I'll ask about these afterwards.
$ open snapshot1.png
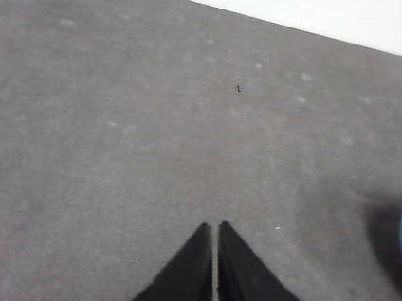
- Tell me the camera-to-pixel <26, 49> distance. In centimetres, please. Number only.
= 42.7
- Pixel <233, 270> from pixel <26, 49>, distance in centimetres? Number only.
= 39.8
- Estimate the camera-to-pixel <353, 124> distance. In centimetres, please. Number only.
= 46.7
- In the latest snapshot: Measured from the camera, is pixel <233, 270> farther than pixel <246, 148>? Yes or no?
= No
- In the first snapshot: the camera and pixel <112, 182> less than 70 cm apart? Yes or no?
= Yes
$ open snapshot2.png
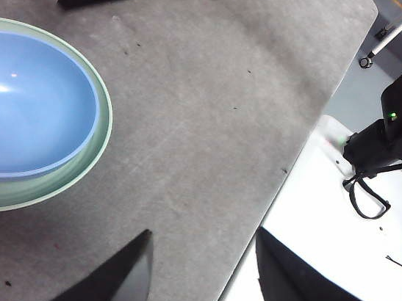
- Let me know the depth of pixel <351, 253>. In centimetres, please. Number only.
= 41.1
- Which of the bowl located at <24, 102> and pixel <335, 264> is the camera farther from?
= pixel <335, 264>
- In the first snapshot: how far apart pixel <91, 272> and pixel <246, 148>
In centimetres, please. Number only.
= 18.2
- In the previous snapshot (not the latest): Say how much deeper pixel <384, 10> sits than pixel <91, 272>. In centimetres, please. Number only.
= 43.1
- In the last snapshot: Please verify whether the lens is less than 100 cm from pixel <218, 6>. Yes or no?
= Yes
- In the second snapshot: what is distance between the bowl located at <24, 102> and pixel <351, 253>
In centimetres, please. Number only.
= 40.4
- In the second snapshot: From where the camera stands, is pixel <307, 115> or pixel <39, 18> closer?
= pixel <39, 18>
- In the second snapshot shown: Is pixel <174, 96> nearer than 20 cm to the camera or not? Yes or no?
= No
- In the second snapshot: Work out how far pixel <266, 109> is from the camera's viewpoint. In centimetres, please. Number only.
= 47.1
